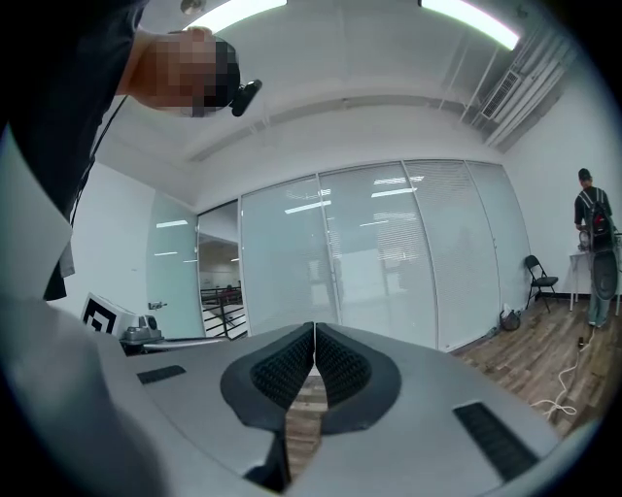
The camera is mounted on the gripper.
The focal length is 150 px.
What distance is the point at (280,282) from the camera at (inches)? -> I'd estimate 60.5in.
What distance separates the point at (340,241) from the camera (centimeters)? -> About 149.2cm.
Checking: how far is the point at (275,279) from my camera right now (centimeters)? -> About 155.1cm.
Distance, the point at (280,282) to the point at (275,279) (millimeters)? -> I get 70mm.
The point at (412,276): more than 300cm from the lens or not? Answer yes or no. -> no
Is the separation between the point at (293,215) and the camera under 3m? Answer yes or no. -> yes
